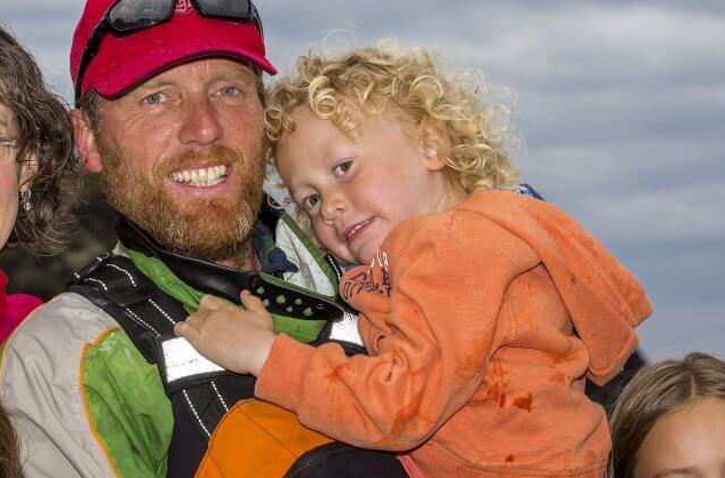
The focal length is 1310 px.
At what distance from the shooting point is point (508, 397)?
142 inches

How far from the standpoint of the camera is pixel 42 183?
175 inches

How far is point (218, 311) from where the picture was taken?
3741 millimetres

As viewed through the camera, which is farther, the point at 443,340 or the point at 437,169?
the point at 437,169

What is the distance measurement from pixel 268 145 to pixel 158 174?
41 cm

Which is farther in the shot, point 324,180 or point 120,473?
point 324,180

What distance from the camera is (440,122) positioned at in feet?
13.8

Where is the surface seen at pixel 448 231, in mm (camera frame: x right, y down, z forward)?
(237, -20, 3624)

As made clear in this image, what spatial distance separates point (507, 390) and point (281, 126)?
1245mm

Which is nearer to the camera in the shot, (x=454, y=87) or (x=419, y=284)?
(x=419, y=284)

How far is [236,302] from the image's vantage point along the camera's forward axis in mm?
3970

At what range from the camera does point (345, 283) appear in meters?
4.08

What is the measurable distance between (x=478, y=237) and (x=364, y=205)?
629 millimetres

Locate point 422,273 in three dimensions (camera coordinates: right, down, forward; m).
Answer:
(0.16, 0.09, 3.57)

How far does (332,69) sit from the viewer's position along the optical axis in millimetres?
4319

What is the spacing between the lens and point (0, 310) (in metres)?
4.30

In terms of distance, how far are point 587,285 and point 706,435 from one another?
3.27 feet

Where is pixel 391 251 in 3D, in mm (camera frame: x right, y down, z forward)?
(83, 34, 3746)

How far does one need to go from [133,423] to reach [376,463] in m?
0.70

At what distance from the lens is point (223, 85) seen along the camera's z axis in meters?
4.46

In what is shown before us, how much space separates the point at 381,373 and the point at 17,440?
1.01 metres
